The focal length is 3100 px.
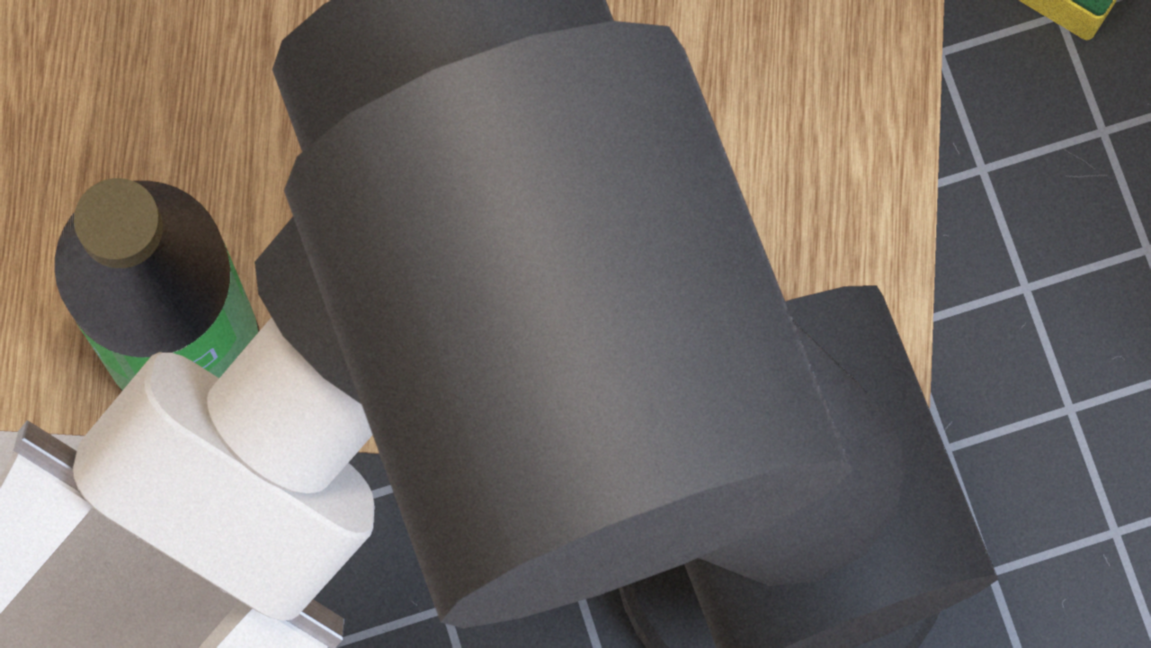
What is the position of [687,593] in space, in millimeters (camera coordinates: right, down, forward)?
(45, 108, 1241)

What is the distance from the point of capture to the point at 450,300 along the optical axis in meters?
0.706

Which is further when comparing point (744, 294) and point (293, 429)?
point (293, 429)

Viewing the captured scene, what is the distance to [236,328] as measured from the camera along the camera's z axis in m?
1.219

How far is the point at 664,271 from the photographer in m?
0.706

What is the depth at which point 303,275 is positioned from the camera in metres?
0.941

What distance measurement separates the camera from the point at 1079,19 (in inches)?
51.80

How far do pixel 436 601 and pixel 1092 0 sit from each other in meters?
0.652

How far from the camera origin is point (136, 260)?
110.6 centimetres

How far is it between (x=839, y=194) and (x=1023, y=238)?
80mm

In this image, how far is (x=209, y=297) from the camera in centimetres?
115.6

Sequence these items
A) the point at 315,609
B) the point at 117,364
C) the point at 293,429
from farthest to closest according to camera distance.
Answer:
1. the point at 117,364
2. the point at 315,609
3. the point at 293,429

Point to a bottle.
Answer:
(151, 279)

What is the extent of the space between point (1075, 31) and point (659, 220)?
2.159 feet

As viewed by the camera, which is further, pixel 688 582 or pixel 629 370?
pixel 688 582

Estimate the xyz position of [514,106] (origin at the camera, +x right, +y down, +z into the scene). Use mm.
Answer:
(-14, -50, 709)

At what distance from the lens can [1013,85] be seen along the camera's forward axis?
1.330 metres

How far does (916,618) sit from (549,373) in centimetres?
48.7
